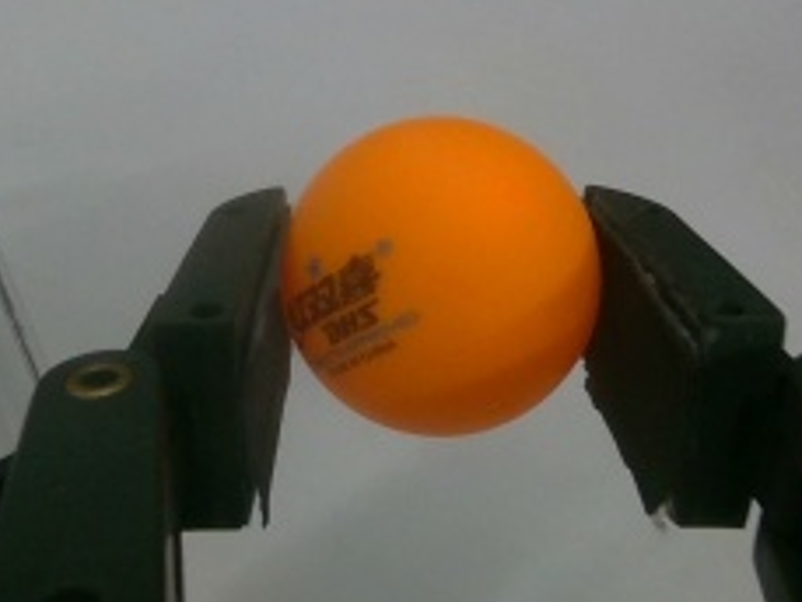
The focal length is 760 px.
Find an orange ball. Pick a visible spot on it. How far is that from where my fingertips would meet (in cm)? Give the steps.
Where the fingertips would meet: at (430, 246), depth ≈ 11.2 cm
Orange ball: at (439, 253), depth ≈ 7.0 cm
Ahead = object depth - fingertip depth = 7.0 - 11.2 = -4.2 cm
Right of the fingertips ≈ -0.3 cm
Down from the fingertips ≈ -0.2 cm
Total distance = sqrt(ahead^2 + right^2 + down^2) = sqrt((-4.2)^2 + (-0.3)^2 + (-0.2)^2) = 4.2 cm
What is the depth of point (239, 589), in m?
0.180
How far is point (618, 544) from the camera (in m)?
0.212
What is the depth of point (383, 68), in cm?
30.5
